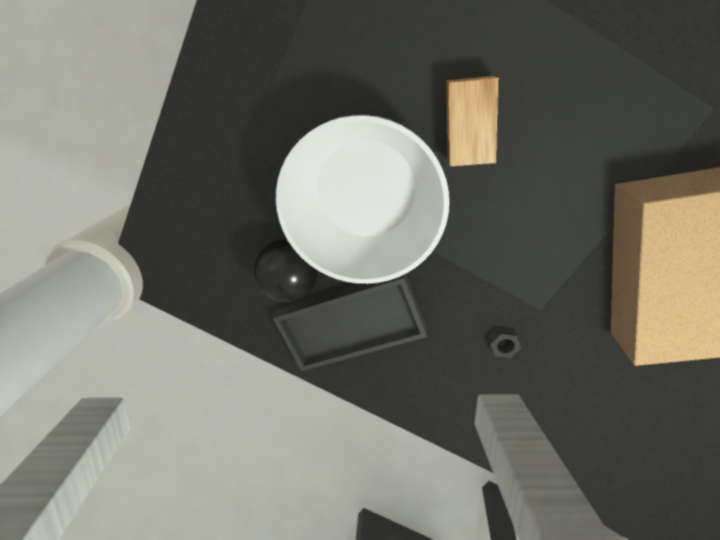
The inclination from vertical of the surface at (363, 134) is 42°.
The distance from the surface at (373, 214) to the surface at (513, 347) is 7 in.
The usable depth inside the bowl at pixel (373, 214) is 2 in.
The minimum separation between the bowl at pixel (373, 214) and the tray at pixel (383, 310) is 1 in.
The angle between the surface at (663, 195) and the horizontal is 89°.
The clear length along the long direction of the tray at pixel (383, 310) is 5 in.
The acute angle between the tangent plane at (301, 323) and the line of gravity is 90°.
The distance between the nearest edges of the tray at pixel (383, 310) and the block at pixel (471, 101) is 4 in.
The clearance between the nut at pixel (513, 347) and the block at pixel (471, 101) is 7 in.
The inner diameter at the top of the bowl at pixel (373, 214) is 5 in.
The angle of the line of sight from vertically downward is 26°.
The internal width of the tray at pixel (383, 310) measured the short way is 2 in.
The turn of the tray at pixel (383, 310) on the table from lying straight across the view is 22°.
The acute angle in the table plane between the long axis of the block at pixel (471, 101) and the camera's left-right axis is 84°.
